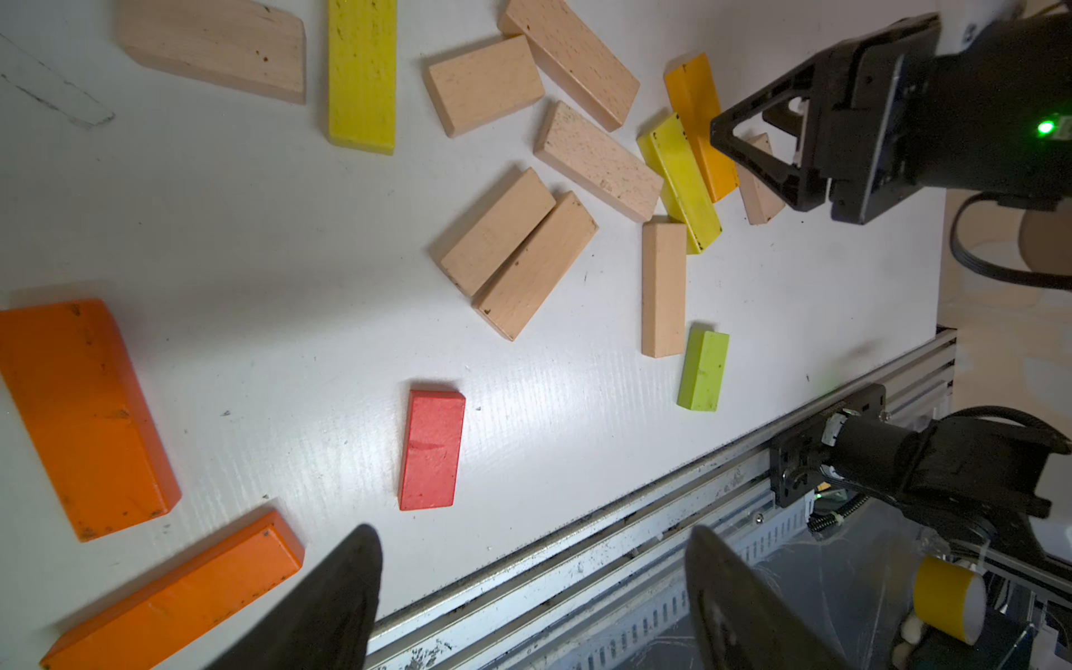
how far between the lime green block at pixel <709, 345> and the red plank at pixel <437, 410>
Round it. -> ~0.21 metres
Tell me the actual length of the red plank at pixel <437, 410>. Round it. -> ~0.06 metres
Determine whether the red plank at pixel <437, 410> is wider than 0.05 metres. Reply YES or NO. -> NO
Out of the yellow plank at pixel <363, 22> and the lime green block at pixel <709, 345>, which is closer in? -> the yellow plank
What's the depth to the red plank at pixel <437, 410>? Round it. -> ~0.20 metres
